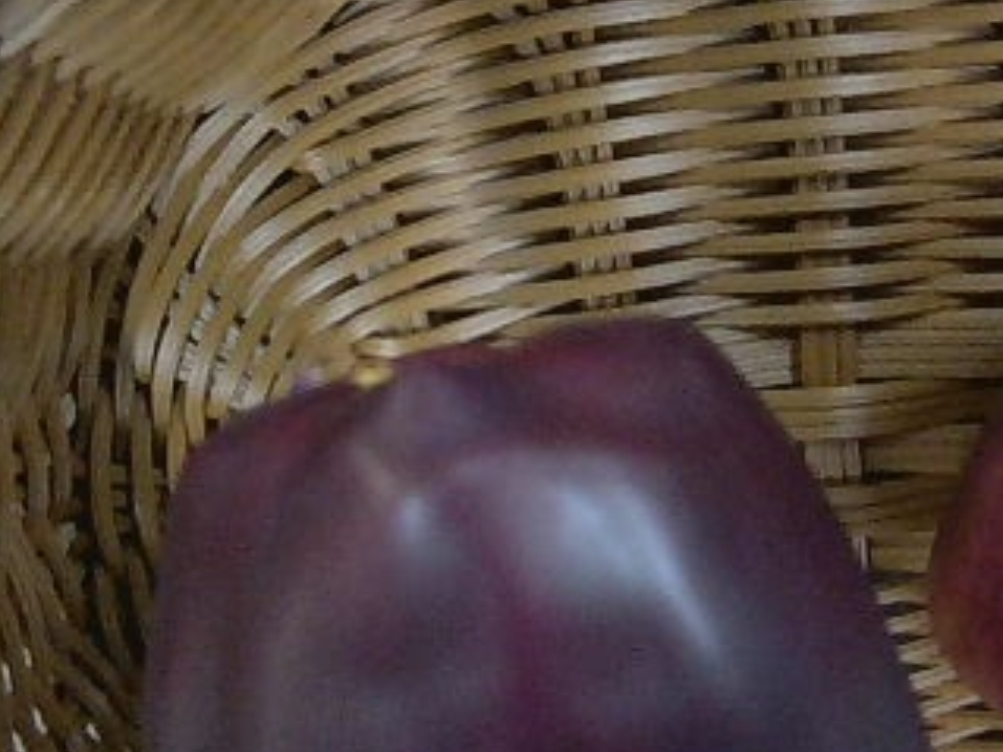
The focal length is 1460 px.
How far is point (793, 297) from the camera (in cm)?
22.1
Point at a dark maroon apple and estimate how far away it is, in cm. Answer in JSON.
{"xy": [539, 747], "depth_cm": 13.1}
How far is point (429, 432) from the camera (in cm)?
13.7
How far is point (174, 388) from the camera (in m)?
0.217
